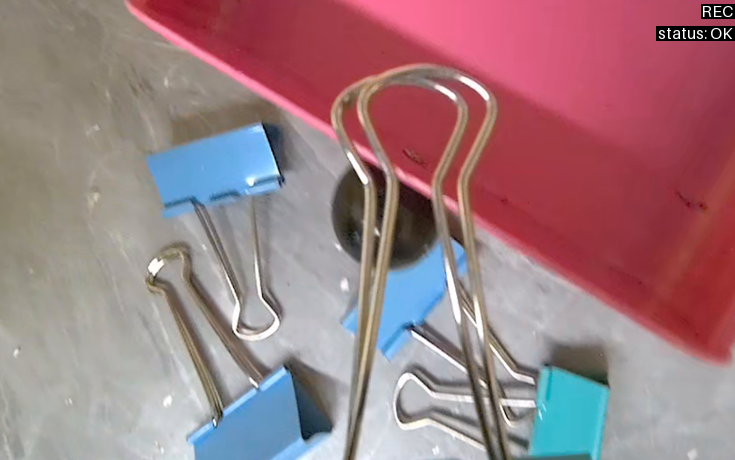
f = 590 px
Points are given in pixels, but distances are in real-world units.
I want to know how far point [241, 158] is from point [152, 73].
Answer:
6.5 cm
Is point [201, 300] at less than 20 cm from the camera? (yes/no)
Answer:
No
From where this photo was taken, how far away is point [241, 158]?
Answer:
24.2 cm
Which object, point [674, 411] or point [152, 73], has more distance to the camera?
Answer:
Point [152, 73]
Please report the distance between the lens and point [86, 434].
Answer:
28.2 cm
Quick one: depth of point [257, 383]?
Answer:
25.5 cm
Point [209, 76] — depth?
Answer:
26.1 cm
